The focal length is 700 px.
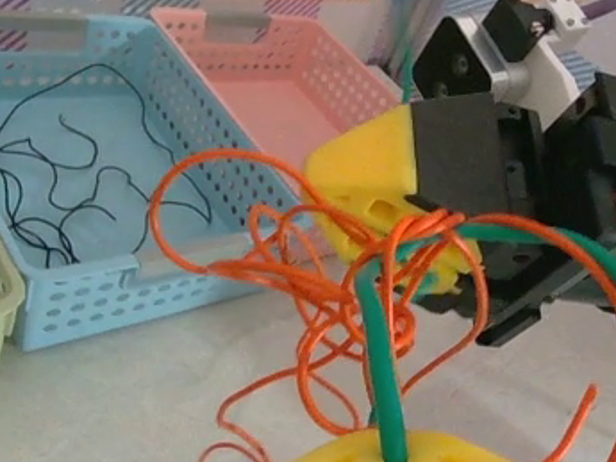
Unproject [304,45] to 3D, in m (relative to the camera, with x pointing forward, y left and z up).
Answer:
(0.809, 0.003, 0.215)

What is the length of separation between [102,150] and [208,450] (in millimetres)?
298

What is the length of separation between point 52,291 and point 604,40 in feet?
2.189

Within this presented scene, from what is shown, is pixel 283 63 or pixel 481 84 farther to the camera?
pixel 283 63

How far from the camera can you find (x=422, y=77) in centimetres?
30.2

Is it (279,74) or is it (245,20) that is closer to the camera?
(245,20)

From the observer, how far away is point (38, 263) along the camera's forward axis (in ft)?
1.709

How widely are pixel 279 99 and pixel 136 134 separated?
0.634 feet

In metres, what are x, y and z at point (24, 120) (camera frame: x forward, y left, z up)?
(0.629, 0.241, 0.096)

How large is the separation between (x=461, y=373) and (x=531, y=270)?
1.238ft

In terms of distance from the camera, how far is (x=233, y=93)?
0.777 meters

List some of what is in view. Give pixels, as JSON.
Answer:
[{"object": "dark green cable", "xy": [381, 355]}, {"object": "orange-red cable", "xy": [308, 311]}]

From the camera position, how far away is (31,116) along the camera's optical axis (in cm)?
63.7

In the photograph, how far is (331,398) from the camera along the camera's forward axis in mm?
519

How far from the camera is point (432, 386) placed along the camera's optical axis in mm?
559

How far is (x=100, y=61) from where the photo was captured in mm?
671

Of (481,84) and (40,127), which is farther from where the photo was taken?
(40,127)

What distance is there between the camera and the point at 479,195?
0.211m
